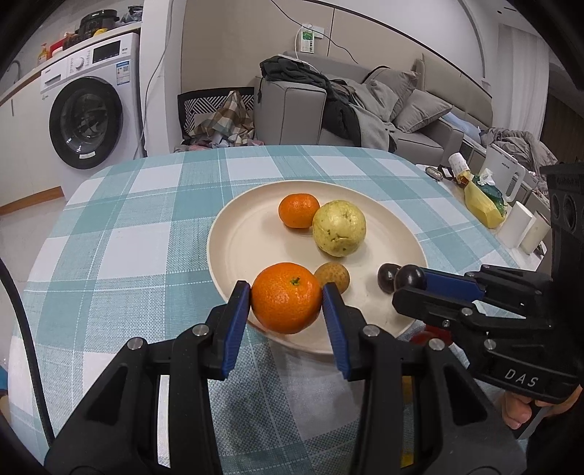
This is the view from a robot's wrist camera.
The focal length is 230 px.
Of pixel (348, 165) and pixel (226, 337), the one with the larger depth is pixel (348, 165).
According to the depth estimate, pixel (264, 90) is 1031 mm from the camera.
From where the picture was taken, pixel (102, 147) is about 742 mm away.
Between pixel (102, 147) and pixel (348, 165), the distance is 1077 mm.
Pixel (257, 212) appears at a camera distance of 233 mm.
